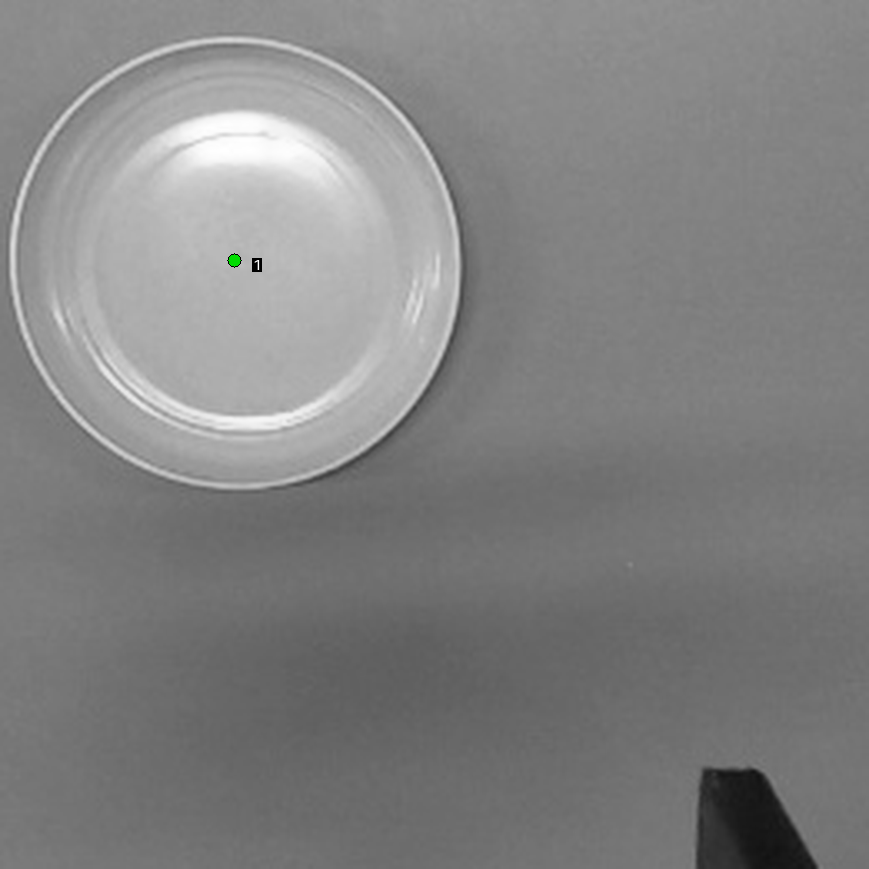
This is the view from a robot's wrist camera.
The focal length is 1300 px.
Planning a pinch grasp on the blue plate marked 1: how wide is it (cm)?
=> 19.9 centimeters
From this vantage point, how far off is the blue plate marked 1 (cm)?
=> 58.0 centimeters
